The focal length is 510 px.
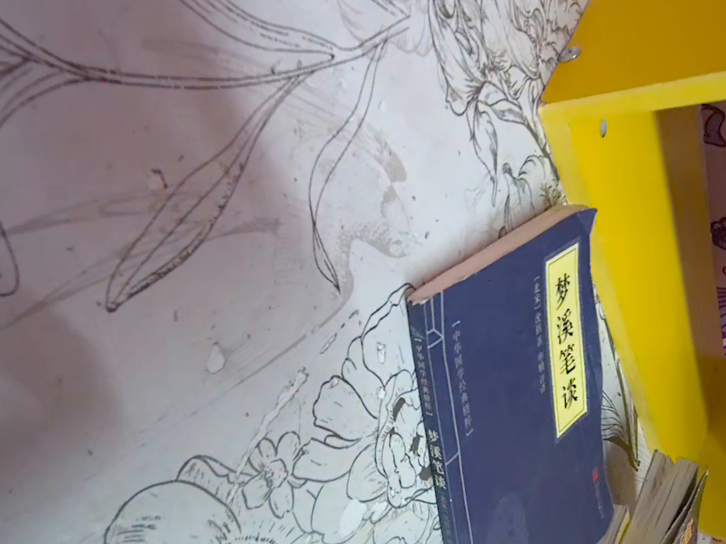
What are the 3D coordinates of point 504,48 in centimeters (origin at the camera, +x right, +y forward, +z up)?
(6.2, 23.2, 9.1)

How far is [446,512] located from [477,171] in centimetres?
13.6

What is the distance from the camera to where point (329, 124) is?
160 mm

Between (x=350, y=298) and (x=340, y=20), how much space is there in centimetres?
8.0

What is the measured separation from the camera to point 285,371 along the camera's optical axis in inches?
5.90

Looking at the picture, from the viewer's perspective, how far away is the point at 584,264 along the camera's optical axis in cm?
26.8

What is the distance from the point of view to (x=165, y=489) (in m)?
0.124

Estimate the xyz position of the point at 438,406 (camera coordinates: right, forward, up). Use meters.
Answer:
(0.029, 0.195, -0.049)

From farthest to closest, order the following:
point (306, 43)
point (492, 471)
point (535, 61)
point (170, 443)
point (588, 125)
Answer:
point (588, 125)
point (535, 61)
point (492, 471)
point (306, 43)
point (170, 443)

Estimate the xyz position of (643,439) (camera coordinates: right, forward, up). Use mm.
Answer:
(242, 435, -136)

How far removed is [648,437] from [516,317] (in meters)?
0.296

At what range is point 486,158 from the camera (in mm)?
226

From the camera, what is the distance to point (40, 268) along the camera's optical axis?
0.104 metres

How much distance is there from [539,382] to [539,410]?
14 millimetres

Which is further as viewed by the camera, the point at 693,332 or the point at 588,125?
the point at 693,332

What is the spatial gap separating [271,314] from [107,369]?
4.6 cm

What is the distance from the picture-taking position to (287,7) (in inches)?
5.79

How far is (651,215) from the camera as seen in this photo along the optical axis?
14.41 inches

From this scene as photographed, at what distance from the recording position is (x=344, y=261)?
16.6 centimetres

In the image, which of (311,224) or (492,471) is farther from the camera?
(492,471)

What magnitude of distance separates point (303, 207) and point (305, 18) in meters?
0.050

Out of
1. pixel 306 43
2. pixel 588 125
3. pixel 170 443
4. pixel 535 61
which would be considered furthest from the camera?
pixel 588 125

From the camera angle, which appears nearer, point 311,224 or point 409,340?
point 311,224
